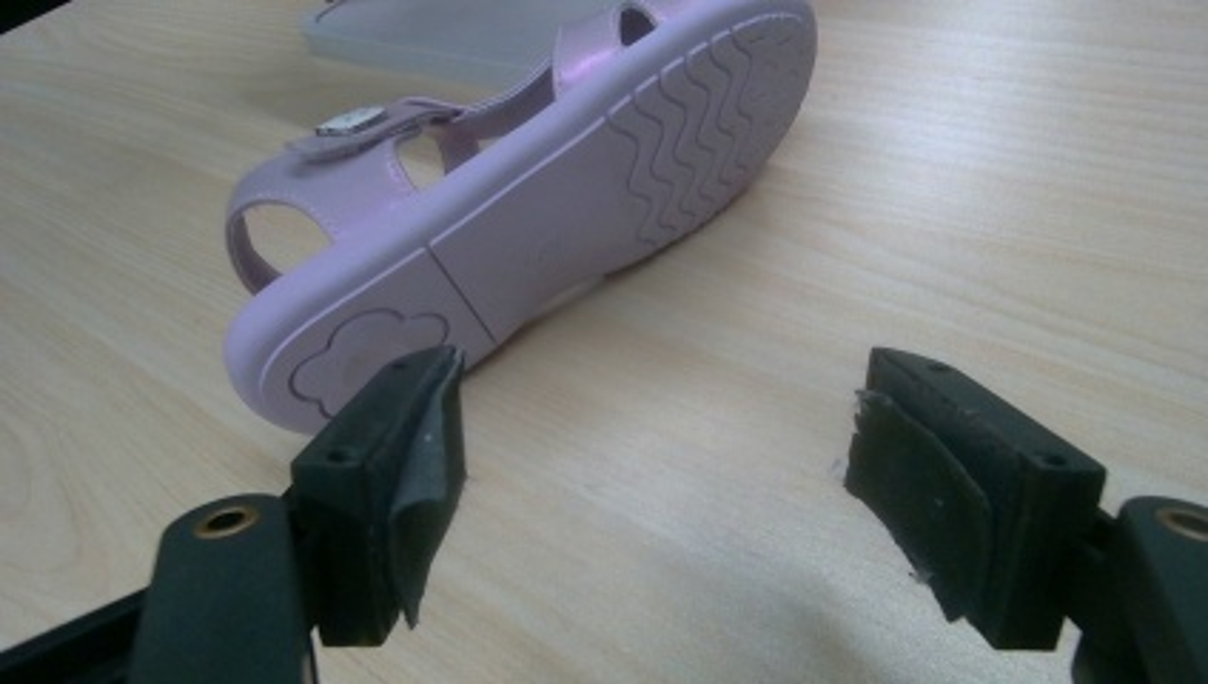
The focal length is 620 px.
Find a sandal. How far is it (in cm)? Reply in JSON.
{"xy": [639, 129], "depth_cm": 14.7}
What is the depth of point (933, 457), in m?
0.075
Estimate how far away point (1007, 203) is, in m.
0.186
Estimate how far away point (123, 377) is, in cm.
19.9
